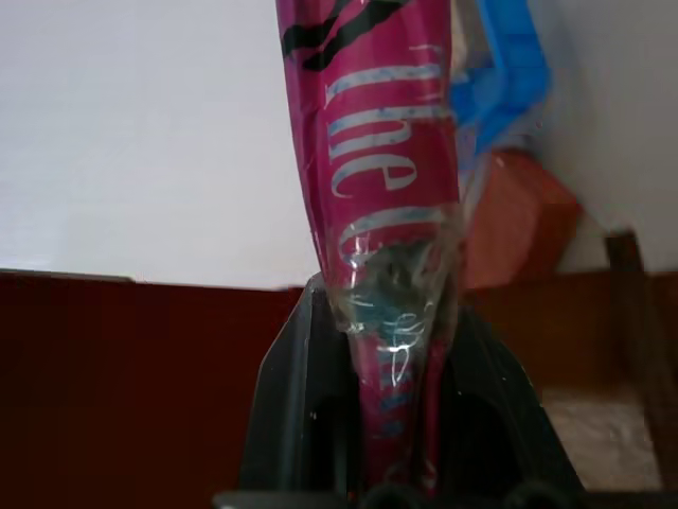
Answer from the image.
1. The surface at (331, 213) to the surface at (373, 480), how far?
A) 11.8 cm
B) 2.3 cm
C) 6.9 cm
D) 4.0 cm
D
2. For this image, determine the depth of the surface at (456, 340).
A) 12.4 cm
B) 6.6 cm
B
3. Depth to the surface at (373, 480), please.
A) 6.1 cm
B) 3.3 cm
A
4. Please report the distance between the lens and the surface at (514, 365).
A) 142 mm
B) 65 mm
B
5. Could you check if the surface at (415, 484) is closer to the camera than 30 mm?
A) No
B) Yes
A
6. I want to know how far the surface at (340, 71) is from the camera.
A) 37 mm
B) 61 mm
B
